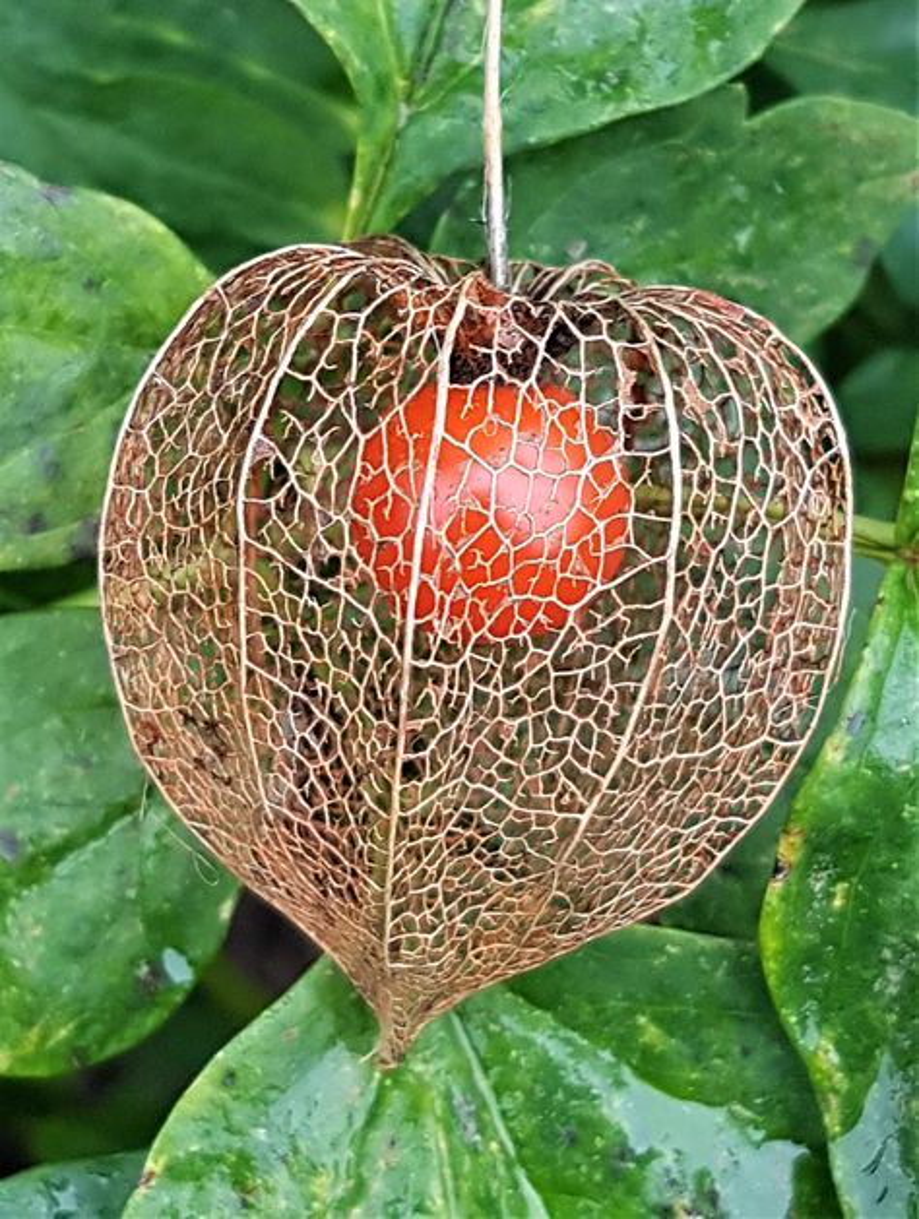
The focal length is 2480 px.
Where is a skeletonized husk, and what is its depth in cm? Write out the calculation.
Pixel: (450, 727)
Edge pixels: (113, 652), (846, 570)
Span in the image = √((846 − 113)² + (652 − 570)²) = 738 px
Actual span ≈ 4.5 cm
Depth = focal length × actual span / span in the image = 2480 × 4.5 / 738 = 15.1 cm
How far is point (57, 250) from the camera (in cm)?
16.8
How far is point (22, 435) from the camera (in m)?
0.169
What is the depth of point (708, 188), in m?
0.183
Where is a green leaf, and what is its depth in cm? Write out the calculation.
Pixel: (510, 1103)
Edge pixels: (161, 1132), (801, 1074)
Span in the image = √((801 − 161)² + (1132 − 1074)²) = 643 px
Actual span ≈ 4.5 cm
Depth = focal length × actual span / span in the image = 2480 × 4.5 / 643 = 17.4 cm
